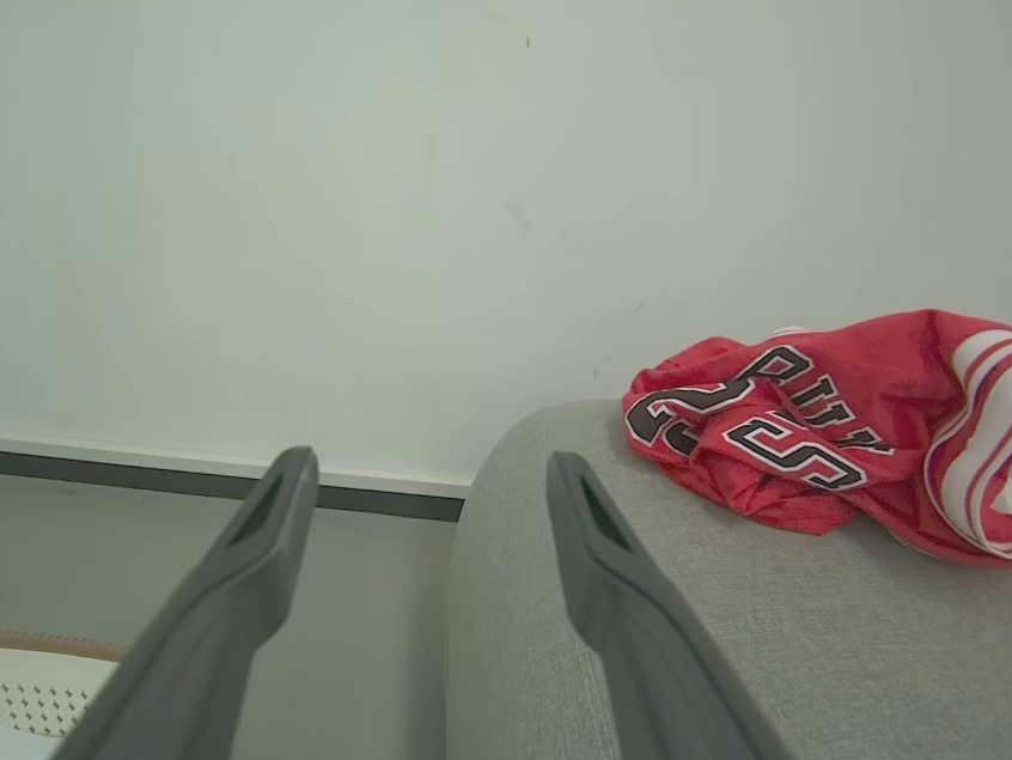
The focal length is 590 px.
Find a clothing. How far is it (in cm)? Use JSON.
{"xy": [873, 417], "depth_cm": 29.1}
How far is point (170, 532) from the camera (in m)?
0.759
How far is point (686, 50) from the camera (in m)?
0.545
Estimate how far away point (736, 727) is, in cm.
6.1
